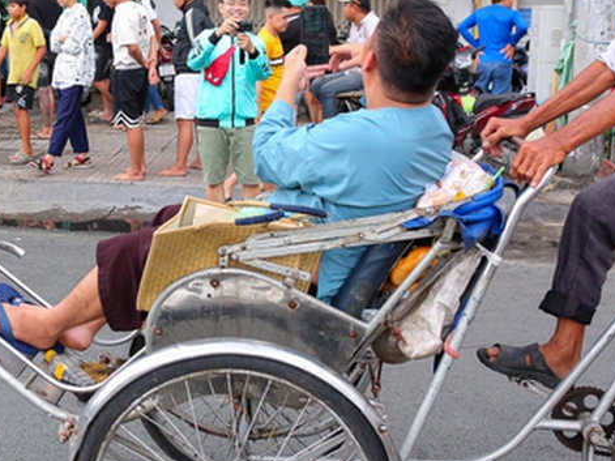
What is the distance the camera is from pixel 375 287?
3.10 m

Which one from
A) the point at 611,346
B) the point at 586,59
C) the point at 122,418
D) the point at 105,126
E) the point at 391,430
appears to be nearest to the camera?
the point at 122,418

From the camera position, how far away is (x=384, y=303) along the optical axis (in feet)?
10.1

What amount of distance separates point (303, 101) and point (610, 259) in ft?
32.0

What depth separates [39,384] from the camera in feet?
11.0

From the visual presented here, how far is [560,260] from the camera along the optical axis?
10.5ft

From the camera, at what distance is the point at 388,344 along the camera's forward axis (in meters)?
3.14

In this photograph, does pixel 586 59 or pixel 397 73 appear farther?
pixel 586 59

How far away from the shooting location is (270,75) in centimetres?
850

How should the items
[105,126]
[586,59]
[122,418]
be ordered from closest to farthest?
[122,418] < [586,59] < [105,126]

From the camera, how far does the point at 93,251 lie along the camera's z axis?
7279 mm

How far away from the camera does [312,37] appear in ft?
37.4

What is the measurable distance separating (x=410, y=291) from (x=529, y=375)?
1.73 ft

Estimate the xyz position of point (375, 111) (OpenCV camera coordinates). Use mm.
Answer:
(186, -329, 3083)

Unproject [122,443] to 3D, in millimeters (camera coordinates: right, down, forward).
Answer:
(-505, 582, 2964)

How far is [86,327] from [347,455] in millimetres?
939

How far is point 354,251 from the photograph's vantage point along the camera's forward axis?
3102 mm

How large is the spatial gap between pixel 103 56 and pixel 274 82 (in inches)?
197

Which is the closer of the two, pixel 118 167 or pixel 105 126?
pixel 118 167

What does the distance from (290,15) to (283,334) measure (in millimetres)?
5601

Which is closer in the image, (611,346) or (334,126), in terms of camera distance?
(334,126)

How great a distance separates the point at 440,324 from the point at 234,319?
56 centimetres

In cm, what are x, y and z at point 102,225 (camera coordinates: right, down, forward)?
(-154, -4, 816)
